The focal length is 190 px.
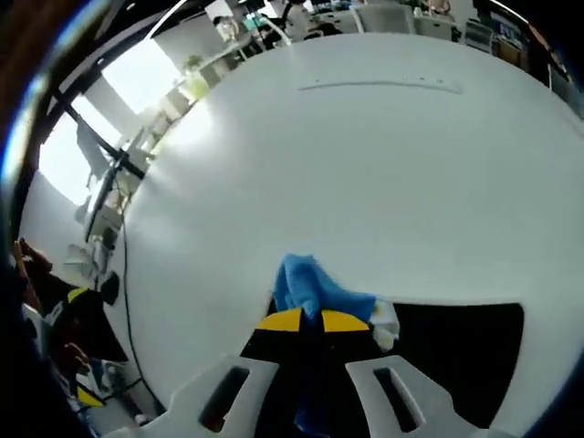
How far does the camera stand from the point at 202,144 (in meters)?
0.325

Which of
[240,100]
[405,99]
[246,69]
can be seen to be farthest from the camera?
[246,69]

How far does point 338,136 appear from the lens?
0.680ft

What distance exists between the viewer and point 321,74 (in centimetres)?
30.9

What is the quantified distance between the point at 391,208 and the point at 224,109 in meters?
0.433

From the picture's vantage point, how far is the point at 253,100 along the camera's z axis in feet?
1.113

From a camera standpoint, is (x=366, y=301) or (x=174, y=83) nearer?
(x=366, y=301)

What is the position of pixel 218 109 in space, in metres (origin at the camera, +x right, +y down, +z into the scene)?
(-0.215, -0.293, 0.394)

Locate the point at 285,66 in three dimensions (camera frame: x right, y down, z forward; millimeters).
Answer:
(-50, -444, 406)

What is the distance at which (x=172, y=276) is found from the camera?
20.3cm

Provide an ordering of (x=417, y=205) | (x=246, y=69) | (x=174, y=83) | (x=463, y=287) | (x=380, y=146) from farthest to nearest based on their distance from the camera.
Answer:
(x=174, y=83), (x=246, y=69), (x=380, y=146), (x=417, y=205), (x=463, y=287)

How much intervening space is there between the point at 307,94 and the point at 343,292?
1.030ft

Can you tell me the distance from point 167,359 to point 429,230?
1.073ft

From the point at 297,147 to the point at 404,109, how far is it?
15.6 cm

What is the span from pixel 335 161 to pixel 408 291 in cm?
14.3

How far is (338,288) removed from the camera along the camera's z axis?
0.113 m

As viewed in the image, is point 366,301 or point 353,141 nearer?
point 366,301

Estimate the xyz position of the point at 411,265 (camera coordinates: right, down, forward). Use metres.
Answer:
(0.083, 0.032, 0.127)

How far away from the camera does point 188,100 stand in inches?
121.68

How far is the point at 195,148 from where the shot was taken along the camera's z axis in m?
0.328

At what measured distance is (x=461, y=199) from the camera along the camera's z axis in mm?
131

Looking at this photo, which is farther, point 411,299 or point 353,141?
point 353,141

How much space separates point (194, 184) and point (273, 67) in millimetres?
445
